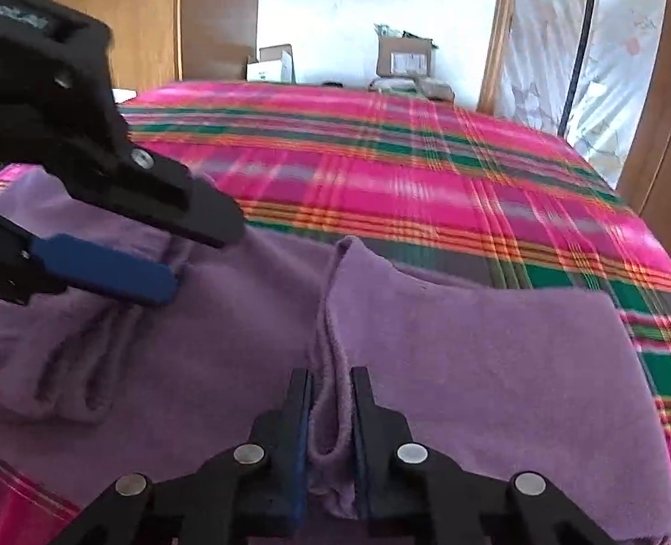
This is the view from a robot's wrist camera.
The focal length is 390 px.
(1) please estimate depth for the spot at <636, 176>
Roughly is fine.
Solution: 1.34 metres.
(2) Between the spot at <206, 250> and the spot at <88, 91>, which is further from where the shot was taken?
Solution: The spot at <206, 250>.
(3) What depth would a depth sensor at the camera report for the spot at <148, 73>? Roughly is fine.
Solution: 1.05 metres.
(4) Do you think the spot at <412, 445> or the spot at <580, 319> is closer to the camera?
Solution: The spot at <412, 445>.
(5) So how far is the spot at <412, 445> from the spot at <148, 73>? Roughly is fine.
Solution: 1.36 metres.
